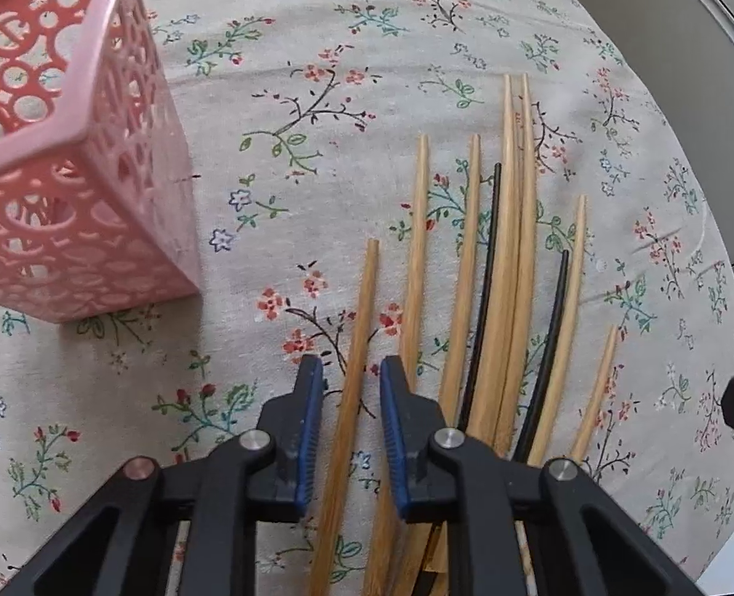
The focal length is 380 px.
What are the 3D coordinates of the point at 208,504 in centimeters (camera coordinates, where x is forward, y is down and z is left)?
(5.9, 3.9, 2.9)

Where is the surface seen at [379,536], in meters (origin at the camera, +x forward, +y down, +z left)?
(0.117, 0.086, -0.005)

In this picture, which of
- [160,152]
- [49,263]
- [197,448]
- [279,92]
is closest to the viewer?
[49,263]

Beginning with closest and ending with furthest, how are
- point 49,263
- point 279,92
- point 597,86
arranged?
point 49,263
point 279,92
point 597,86

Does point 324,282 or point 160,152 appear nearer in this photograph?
point 160,152

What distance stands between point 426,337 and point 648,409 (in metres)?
0.135

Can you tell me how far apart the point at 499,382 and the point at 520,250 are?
5.6cm

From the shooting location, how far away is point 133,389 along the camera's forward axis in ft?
0.376

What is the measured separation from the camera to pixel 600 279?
161mm

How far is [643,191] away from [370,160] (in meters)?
0.173

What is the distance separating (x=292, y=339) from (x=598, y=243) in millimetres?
154

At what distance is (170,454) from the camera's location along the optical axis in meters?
0.112

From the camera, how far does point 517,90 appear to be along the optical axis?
17.9 cm

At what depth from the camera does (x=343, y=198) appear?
145 millimetres

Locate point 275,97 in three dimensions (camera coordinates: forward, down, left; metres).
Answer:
(0.150, -0.090, 0.041)

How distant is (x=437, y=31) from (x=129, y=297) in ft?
0.687

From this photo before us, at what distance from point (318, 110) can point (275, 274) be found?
3.05 inches

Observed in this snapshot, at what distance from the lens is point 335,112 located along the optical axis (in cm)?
15.3

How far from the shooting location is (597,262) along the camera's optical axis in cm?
16.3

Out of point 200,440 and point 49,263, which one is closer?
point 49,263

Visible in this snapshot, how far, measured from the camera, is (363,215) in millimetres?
145

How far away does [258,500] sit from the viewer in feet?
0.220

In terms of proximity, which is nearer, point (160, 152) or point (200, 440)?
point (160, 152)
